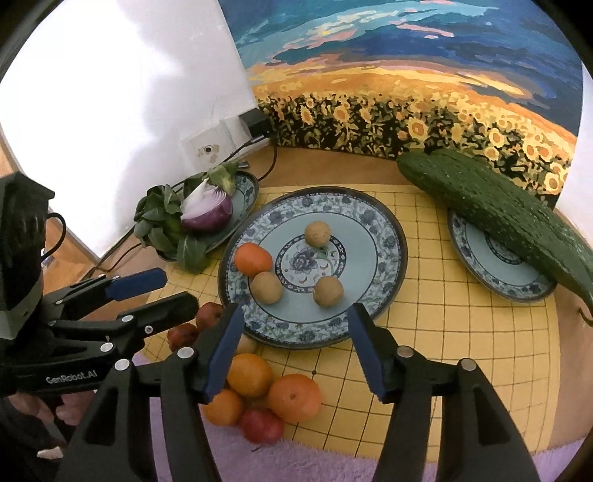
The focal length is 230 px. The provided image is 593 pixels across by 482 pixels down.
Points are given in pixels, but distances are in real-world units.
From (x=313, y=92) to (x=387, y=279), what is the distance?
0.28m

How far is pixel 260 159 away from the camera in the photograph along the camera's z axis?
39.4 cm

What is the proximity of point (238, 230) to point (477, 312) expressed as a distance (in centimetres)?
25.0

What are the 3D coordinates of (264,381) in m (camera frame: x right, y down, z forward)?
(-0.023, 0.094, 0.139)

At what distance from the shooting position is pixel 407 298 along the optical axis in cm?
16.8

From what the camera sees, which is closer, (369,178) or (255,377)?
(255,377)

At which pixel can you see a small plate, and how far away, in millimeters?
(481, 253), 161 millimeters

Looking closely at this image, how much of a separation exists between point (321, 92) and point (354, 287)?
0.890 feet

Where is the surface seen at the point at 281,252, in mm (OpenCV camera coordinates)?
(-17, 4, 230)

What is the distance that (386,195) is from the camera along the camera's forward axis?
245mm

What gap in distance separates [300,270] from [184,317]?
0.11 m

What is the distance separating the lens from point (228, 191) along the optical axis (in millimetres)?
310

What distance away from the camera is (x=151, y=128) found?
0.31 meters

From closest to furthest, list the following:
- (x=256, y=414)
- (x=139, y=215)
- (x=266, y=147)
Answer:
(x=256, y=414) < (x=139, y=215) < (x=266, y=147)

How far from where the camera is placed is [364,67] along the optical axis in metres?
0.20

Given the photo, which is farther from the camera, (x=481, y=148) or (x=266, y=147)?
(x=266, y=147)

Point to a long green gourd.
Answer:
[500,215]

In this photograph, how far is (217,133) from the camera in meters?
0.37

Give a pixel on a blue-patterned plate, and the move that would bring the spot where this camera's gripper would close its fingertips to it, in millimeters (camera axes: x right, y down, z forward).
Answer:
(370, 253), offset (65, -32, 69)

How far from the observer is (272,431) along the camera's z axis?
11.2 centimetres
